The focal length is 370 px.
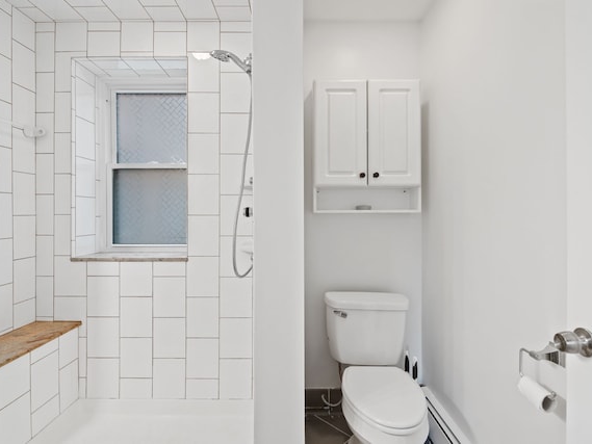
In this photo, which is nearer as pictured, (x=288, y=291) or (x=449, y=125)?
(x=288, y=291)

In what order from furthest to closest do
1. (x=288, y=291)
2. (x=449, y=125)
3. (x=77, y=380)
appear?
(x=77, y=380) → (x=449, y=125) → (x=288, y=291)

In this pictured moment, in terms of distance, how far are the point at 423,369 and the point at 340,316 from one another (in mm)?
680

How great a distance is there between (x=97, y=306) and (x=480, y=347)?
204 cm

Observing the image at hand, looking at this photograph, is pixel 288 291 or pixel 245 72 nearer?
pixel 288 291

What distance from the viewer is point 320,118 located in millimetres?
2043

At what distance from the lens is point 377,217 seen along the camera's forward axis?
226cm

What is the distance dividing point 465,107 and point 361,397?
54.0 inches

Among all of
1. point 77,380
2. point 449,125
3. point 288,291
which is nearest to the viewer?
point 288,291

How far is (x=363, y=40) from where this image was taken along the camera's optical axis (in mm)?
2235

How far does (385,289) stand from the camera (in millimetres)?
2257

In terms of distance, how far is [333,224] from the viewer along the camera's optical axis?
226cm

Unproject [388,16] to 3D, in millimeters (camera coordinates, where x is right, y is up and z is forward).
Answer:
(543, 1207, 2167)

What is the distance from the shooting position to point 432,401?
197cm

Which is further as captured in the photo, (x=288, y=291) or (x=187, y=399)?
(x=187, y=399)

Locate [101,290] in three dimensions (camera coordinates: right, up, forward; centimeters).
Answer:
(-114, -40, 217)

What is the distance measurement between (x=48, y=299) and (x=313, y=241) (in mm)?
1609

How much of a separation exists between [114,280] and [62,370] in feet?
1.80

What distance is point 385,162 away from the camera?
6.74 ft

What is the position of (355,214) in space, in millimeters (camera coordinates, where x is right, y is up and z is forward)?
(363, 45, 2258)

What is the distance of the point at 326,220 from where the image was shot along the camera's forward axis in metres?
2.26

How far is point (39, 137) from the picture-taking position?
2145 millimetres

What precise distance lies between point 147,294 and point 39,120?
3.92 feet
